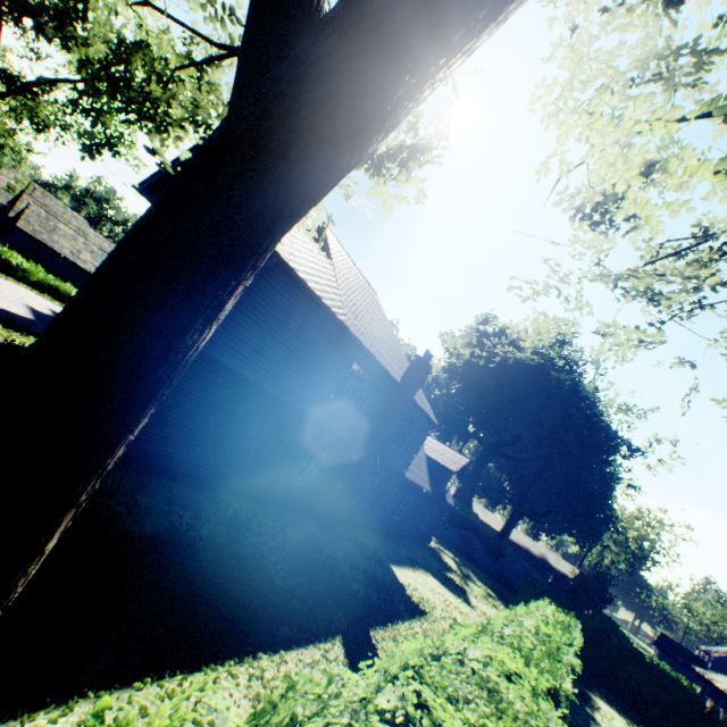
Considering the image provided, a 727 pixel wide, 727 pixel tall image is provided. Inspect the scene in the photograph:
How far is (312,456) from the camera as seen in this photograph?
15.3 meters

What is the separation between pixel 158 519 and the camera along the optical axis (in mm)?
8266

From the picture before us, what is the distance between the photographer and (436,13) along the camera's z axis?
3.78ft

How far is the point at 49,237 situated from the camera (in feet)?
102

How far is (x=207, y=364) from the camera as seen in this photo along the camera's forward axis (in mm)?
10250

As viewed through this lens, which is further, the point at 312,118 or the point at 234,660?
the point at 234,660

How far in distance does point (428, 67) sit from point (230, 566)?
9.89 m

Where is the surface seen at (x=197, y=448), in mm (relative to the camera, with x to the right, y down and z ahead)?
(-5018, 2552, 10961)

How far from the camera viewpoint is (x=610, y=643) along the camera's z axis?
2225 cm

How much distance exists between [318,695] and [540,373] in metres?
48.9

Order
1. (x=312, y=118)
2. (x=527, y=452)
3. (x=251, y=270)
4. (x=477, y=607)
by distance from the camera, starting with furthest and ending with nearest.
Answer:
(x=527, y=452)
(x=477, y=607)
(x=251, y=270)
(x=312, y=118)

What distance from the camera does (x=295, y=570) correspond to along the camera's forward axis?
10.3 m

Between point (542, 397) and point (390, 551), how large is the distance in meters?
33.5

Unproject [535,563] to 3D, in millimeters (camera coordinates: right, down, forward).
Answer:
(30951, 36058, 65375)

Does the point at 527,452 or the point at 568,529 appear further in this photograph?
the point at 568,529

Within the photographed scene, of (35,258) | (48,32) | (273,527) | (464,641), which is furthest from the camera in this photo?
(35,258)

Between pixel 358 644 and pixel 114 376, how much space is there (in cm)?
1004

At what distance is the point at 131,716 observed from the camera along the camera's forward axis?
2104mm

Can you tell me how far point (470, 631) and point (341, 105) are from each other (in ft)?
28.0

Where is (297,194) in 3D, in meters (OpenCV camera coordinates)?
(-0.25, -0.64, 1.38)

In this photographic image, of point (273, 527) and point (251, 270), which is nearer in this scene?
point (251, 270)

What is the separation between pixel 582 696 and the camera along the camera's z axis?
1623cm

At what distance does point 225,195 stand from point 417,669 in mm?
6174
